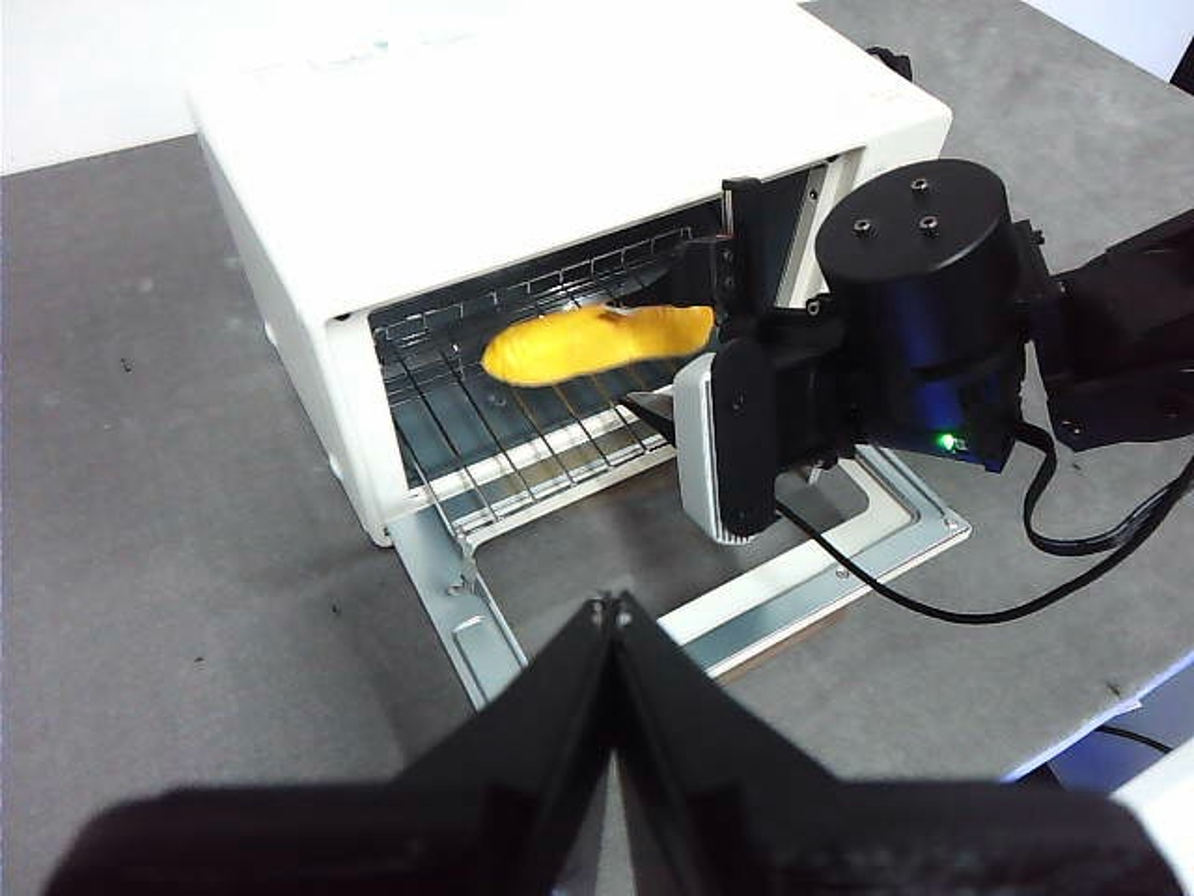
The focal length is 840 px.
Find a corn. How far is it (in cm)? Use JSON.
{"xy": [597, 344], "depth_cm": 45.4}
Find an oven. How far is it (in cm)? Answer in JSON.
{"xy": [558, 112], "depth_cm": 42.7}
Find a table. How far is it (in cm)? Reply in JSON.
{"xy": [168, 560], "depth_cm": 49.1}
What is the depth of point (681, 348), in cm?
46.7
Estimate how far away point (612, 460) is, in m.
0.51
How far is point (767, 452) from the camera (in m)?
0.30
